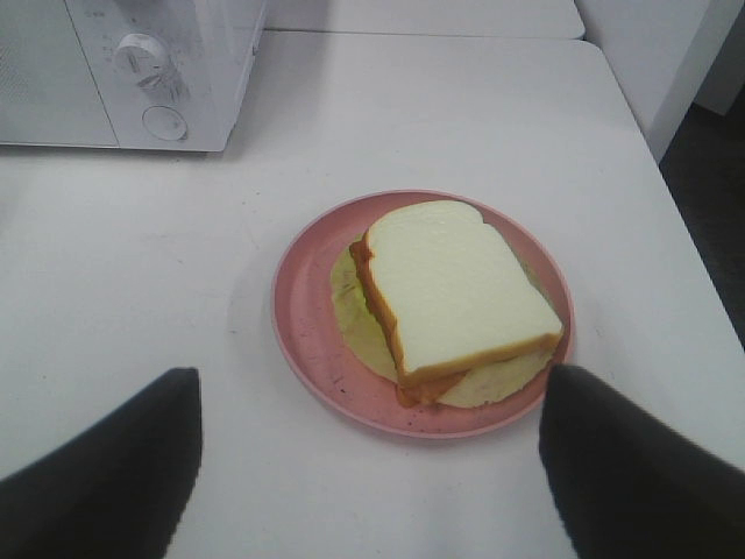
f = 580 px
Query: Scanned at equal distance, which of the round button seen at x=164, y=122 or the round pink plate seen at x=321, y=361 would fill fewer pixels of a time-of-flight sensor's image?
a: the round pink plate
b: the round button
Result: b
Query: Suppose the round button seen at x=164, y=122 and the round pink plate seen at x=321, y=361 traded containers that were each made to measure. Which would end up with spare room, the round pink plate seen at x=321, y=361 or the round button seen at x=164, y=122?
a: the round pink plate
b: the round button
Result: b
